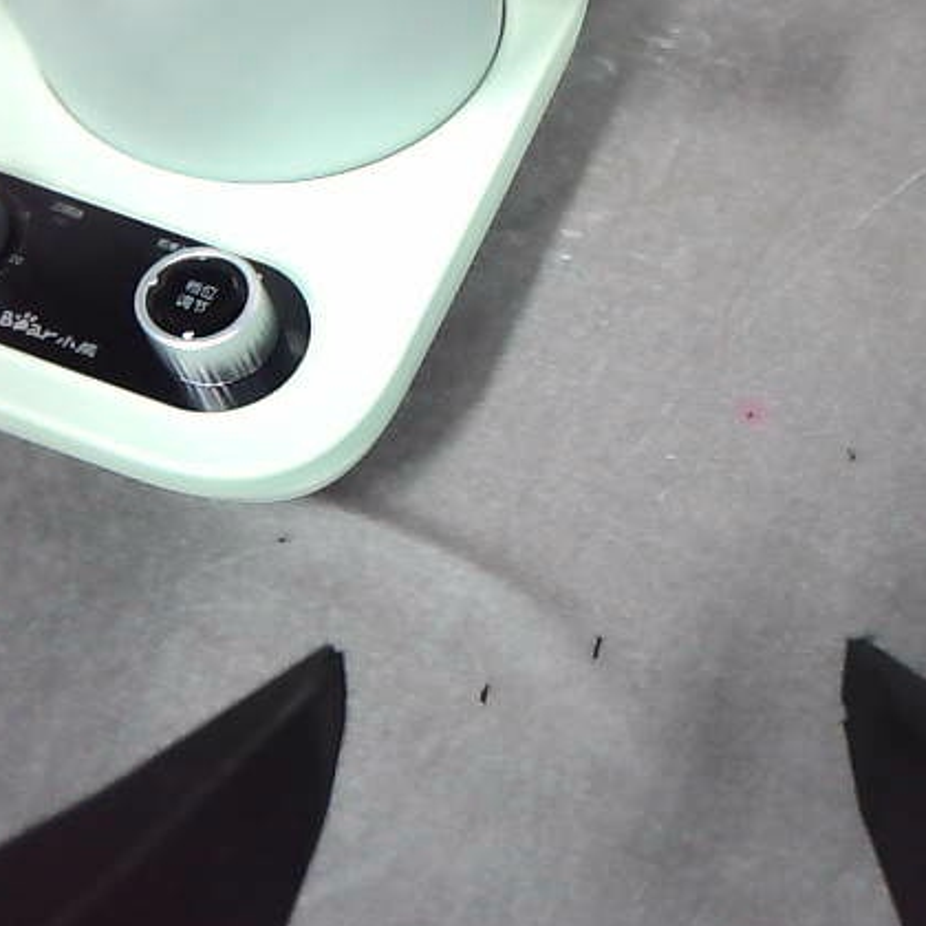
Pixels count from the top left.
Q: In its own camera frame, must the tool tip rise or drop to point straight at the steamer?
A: Up
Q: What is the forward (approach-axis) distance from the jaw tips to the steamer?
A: 174 mm
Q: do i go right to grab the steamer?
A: No
